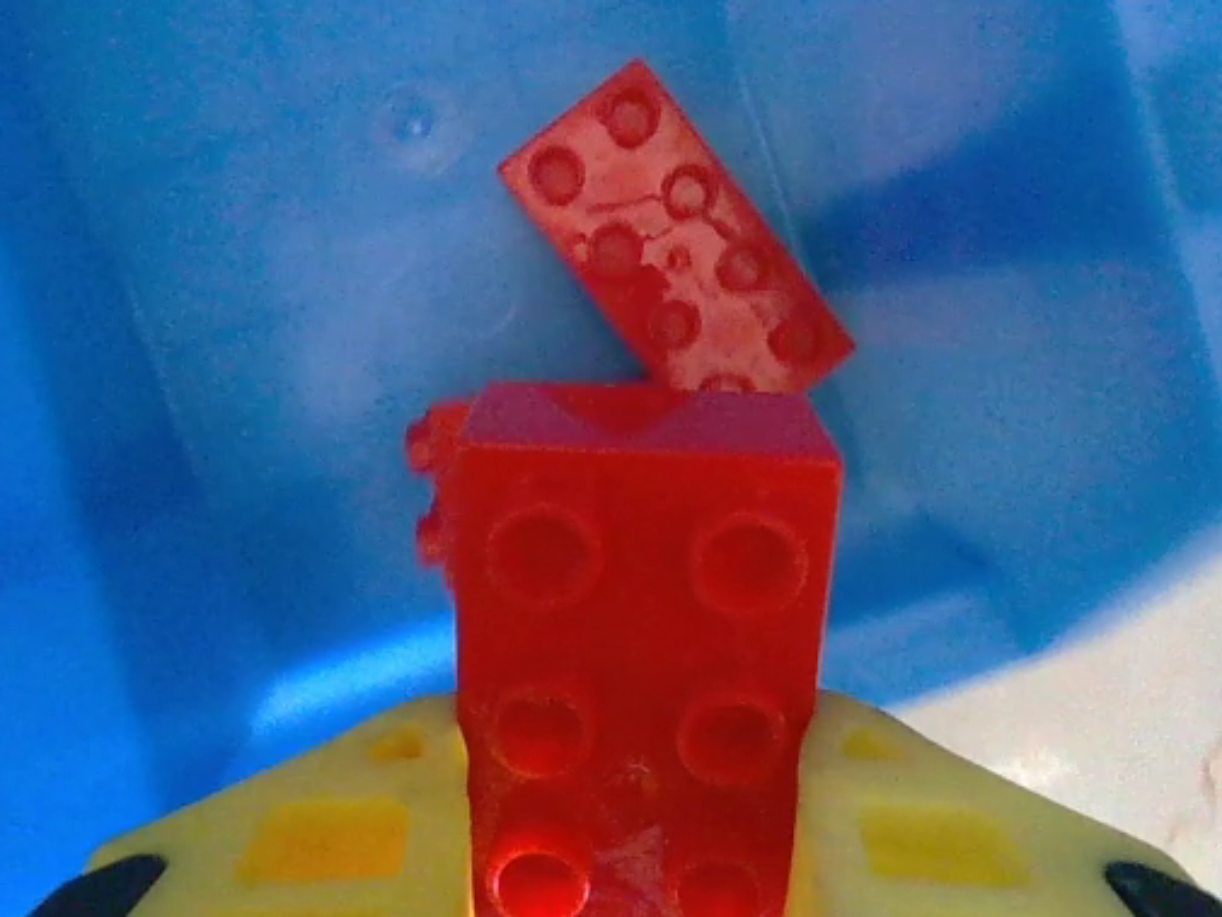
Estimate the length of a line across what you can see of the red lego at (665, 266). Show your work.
True span ≈ 3.1 cm
Endpoints: (606, 311), (749, 203)
Apparent span = sqrt((749 - 606)^2 + (311 - 203)^2) = 179 px
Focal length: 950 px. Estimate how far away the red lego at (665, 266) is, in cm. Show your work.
Distance from the camera = focal length * true span / apparent span = 950 * 3.1 / 179 = 16.5 cm
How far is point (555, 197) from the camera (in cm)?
16.2
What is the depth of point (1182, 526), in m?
0.093
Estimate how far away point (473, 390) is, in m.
0.184
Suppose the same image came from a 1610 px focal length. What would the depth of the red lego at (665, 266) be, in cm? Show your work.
Distance from the camera = focal length * true span / apparent span = 1610 * 3.1 / 179 = 27.9 cm
